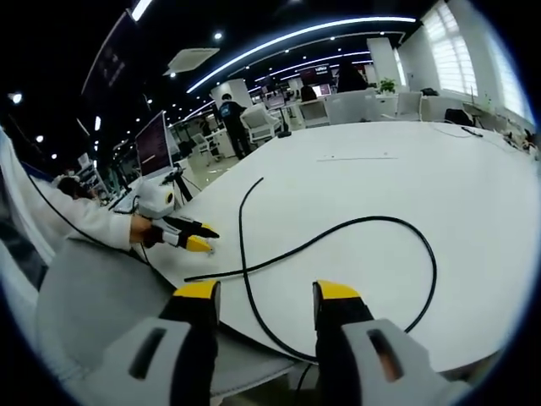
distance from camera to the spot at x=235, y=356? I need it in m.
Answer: Around 0.168 m.
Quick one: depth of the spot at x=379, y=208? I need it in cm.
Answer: It's about 31.5 cm away.
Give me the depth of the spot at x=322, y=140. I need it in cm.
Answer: Somewhere near 81.2 cm.
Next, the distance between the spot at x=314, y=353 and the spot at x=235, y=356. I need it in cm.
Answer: Estimated: 10.2 cm.
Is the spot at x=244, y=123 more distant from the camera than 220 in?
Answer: No.
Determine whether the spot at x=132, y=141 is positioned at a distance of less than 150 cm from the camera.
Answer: No.
